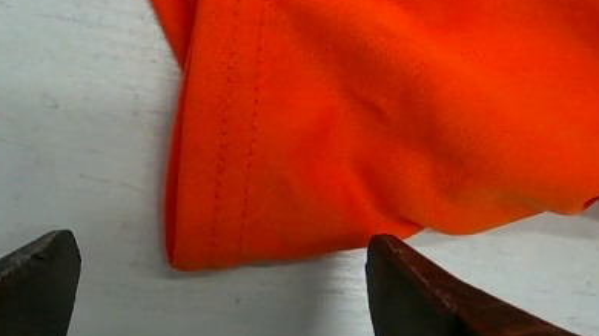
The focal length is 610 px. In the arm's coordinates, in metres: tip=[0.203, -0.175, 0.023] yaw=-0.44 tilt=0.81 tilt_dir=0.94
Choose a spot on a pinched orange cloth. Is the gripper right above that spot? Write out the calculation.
Pinched orange cloth: pixel (444, 19)
Where the gripper would land: (217, 245)
Error right in the image ~ 0.058 m
Error up in the image ~ 0.056 m
Image right, in the arm's axes = (cos(yaw), sin(yaw)) = (cos(-0.44), sin(-0.44)) = (0.905, -0.426)
Image up, in the arm's axes = (-sin(yaw), cos(yaw)) = (0.426, 0.905)
Move = error right * image right + error up * image up = 0.058 * (0.905, -0.426) + 0.056 * (0.426, 0.905) = (0.076, 0.026) m
Target = tip + move = (0.203, -0.175) + (0.076, 0.026) = (0.279, -0.149) m
Distance to move = sqrt(0.076**2 + 0.026**2) = 0.080 m
Lined up (within 0.02 m)? 0.080 >= 0.02, so no
